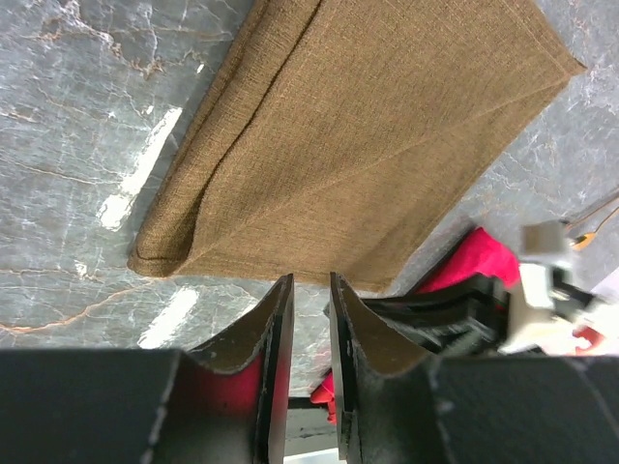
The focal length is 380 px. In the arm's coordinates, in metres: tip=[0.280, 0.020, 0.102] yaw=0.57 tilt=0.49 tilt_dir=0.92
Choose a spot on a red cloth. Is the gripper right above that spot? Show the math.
Red cloth: pixel (480, 255)
Where the gripper would land: (241, 177)
Gap right in the image ≈ 0.227 m
Gap up in the image ≈ -0.156 m
Image right, in the arm's axes = (cos(yaw), sin(yaw)) = (cos(0.57), sin(0.57)) = (0.842, 0.540)
Image up, in the arm's axes = (-sin(yaw), cos(yaw)) = (-0.540, 0.842)
Move = gap right * image right + gap up * image up = 0.227 * (0.842, 0.540) + (-0.156) * (-0.540, 0.842) = (0.275, -0.009) m
Goal = tip + move = (0.280, 0.020) + (0.275, -0.009) = (0.555, 0.011) m
Length of the move = sqrt(0.275^2 + (-0.009)^2) = 0.275 m
Lined up (within 0.02 m)? 0.275 >= 0.02, so no
